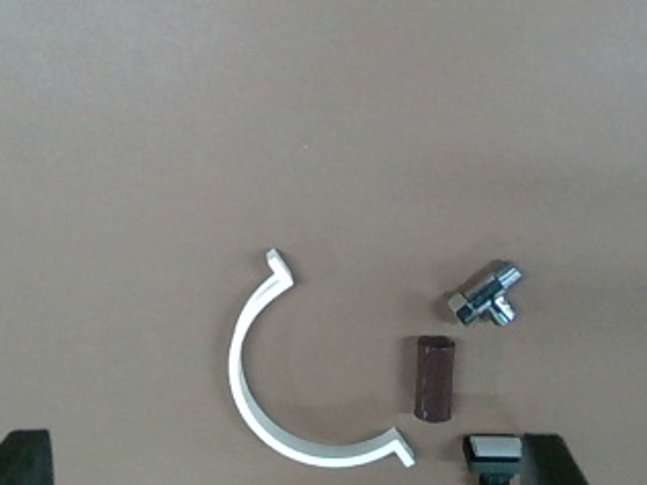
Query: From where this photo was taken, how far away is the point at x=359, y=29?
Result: 58.0 cm
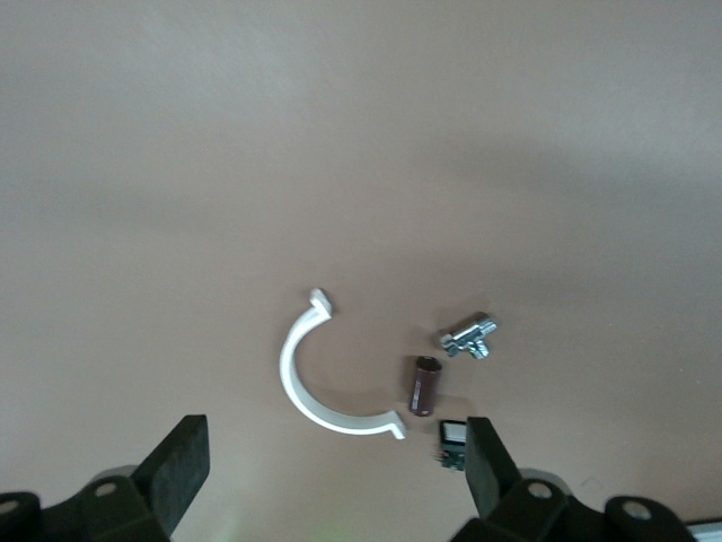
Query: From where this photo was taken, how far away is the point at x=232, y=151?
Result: 41.6 cm
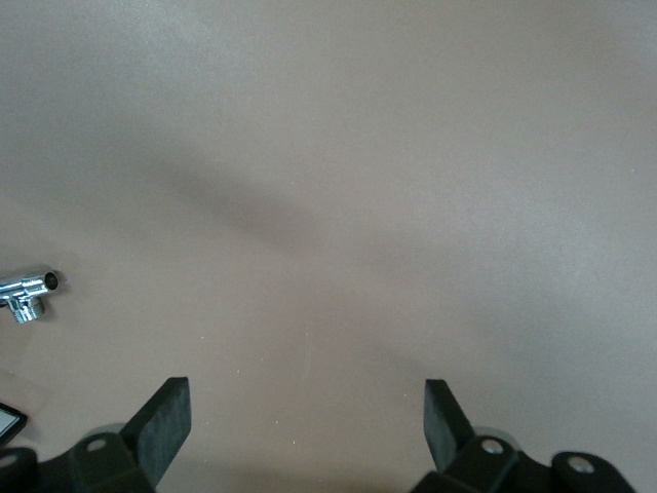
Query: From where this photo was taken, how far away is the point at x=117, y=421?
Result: 35.4 cm
